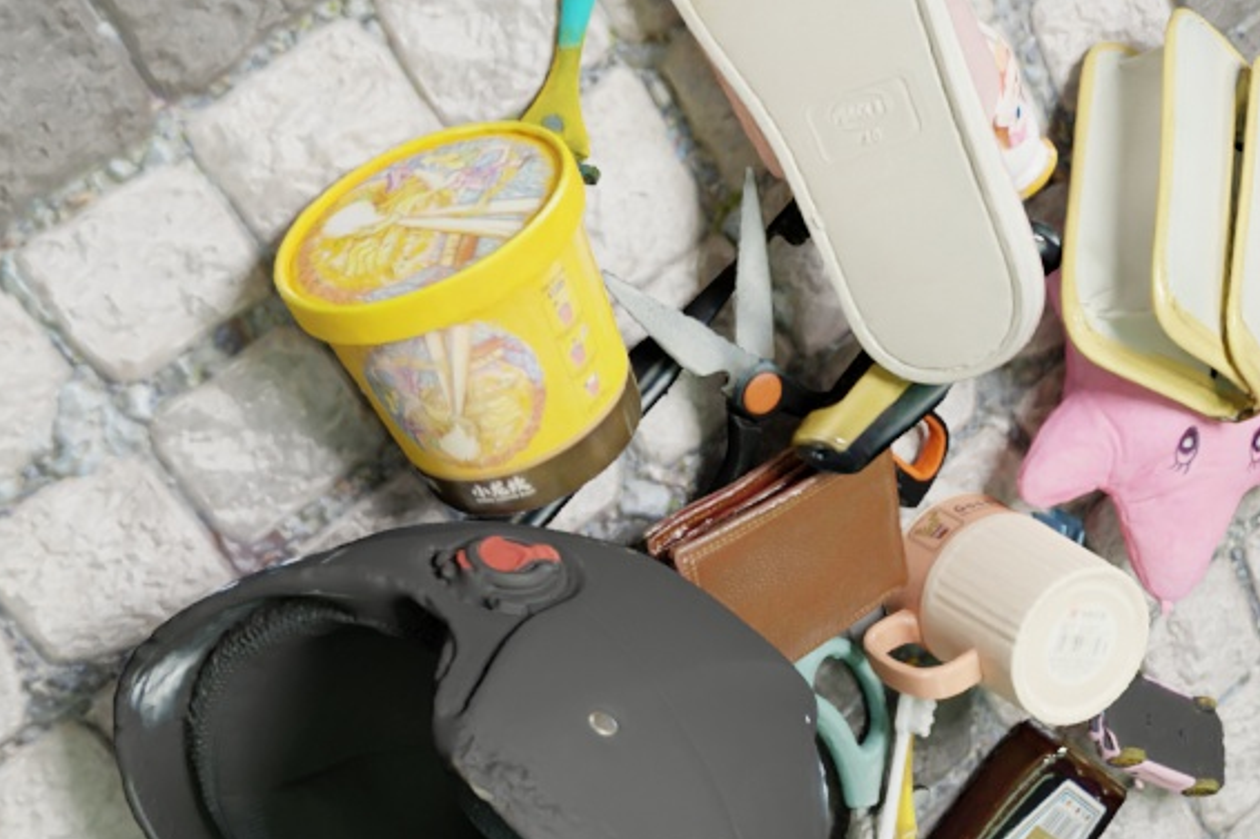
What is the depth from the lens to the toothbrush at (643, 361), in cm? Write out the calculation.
Edges: (803, 220), (505, 520)
Actual size parallel to the image plane ≈ 18.1 cm
Size in the image = √((803 - 505)² + (520 - 220)²) = 423 px
Focal length ≈ 2040 px
Depth = focal length × actual size / size in the image = 2040 × 18.1 / 423 = 87.3 cm
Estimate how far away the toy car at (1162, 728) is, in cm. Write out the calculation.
Edges: (1085, 727), (1225, 777)
Actual size parallel to the image plane ≈ 7.8 cm
Size in the image = √((1225 - 1085)² + (777 - 727)²) = 149 px
Depth = focal length × actual size / size in the image = 2040 × 7.8 / 149 = 106.8 cm
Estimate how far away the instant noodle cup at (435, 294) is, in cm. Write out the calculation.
Edges: (362, 164), (607, 468)
Actual size parallel to the image plane ≈ 15.0 cm
Size in the image = √((607 - 362)² + (468 - 164)²) = 390 px
Depth = focal length × actual size / size in the image = 2040 × 15.0 / 390 = 78.5 cm
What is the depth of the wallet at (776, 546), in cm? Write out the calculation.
Edges: (647, 546), (903, 546)
Actual size parallel to the image plane ≈ 11.4 cm
Size in the image = 903 - 647 = 256 px
Depth = focal length × actual size / size in the image = 2040 × 11.4 / 256 = 90.8 cm
